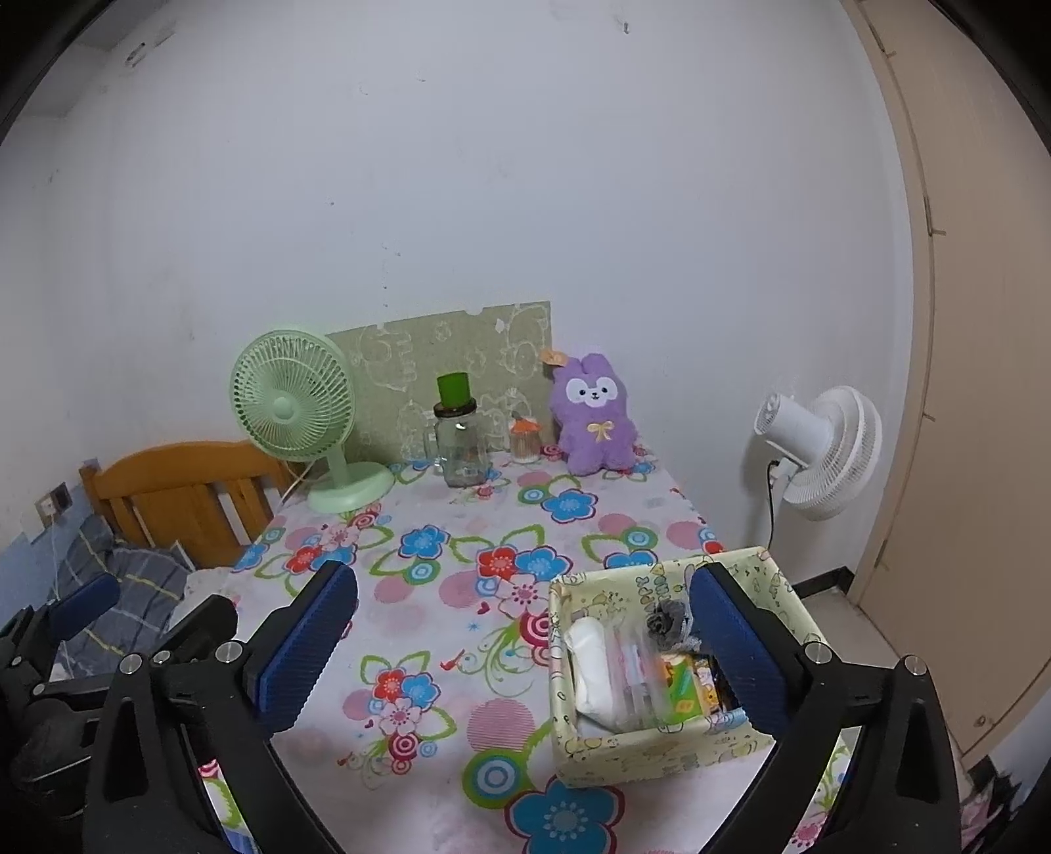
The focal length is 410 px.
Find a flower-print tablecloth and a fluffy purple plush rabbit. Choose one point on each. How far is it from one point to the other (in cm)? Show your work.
Flower-print tablecloth: pixel (433, 592), depth: about 45.1 cm
Fluffy purple plush rabbit: pixel (594, 418), depth: about 66.9 cm
Gap in the image plane: about 31.6 cm
Depth gap = 66.9 - 45.1 = 21.8 cm
Distance = sqrt(gap in the image plane^2 + depth gap^2) = sqrt(31.6^2 + 21.8^2) = 38.4 cm
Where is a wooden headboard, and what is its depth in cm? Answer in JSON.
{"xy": [183, 493], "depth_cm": 77.0}
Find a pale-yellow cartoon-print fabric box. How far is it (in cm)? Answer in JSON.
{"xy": [657, 756], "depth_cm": 18.5}
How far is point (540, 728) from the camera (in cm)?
28.0
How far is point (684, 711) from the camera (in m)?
0.22
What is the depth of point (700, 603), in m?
0.10
